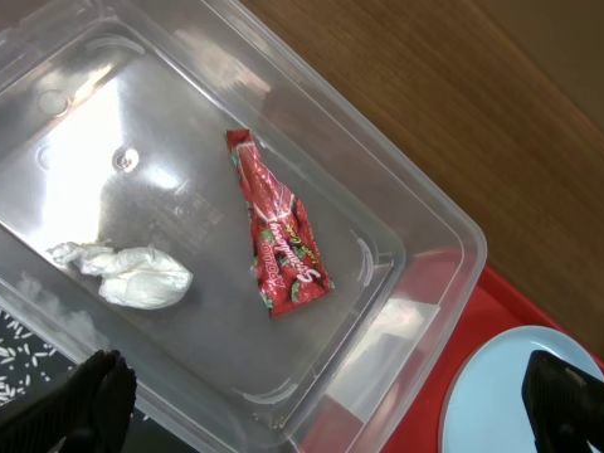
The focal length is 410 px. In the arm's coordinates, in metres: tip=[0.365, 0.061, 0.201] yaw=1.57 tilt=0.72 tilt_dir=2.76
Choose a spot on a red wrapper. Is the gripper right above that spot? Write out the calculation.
Red wrapper: at (293, 278)
Spot straight below the gripper: (235, 331)
Gap right in the picture ≈ 0.039 m
Gap up in the picture ≈ 0.038 m
Picture right, in the arm's axes = (cos(yaw), sin(yaw)) = (cos(1.57), sin(1.57)) = (0.001, 1.000)
Picture up, in the arm's axes = (-sin(yaw), cos(yaw)) = (-1.000, 0.001)
Move = gap right * picture right + gap up * picture up = 0.039 * (0.001, 1.000) + 0.038 * (-1.000, 0.001) = (-0.038, 0.039) m
Target = tip + move = (0.365, 0.061) + (-0.038, 0.039) = (0.327, 0.100) m
Distance to move = sqrt((-0.038)^2 + 0.039^2) = 0.054 m
Lined up (within 0.02 m)? 0.054 >= 0.02, so no
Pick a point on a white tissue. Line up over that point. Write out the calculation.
White tissue: at (145, 278)
Spot straight below the gripper: (235, 331)
Gap right in the picture ≈ -0.058 m
Gap up in the picture ≈ 0.033 m
Picture right, in the arm's axes = (cos(yaw), sin(yaw)) = (cos(1.57), sin(1.57)) = (0.001, 1.000)
Picture up, in the arm's axes = (-sin(yaw), cos(yaw)) = (-1.000, 0.001)
Move = gap right * picture right + gap up * picture up = -0.058 * (0.001, 1.000) + 0.033 * (-1.000, 0.001) = (-0.033, -0.058) m
Target = tip + move = (0.365, 0.061) + (-0.033, -0.058) = (0.332, 0.003) m
Distance to move = sqrt((-0.033)^2 + (-0.058)^2) = 0.067 m
Lined up before the move (within 0.02 m)? 0.067 >= 0.02, so no
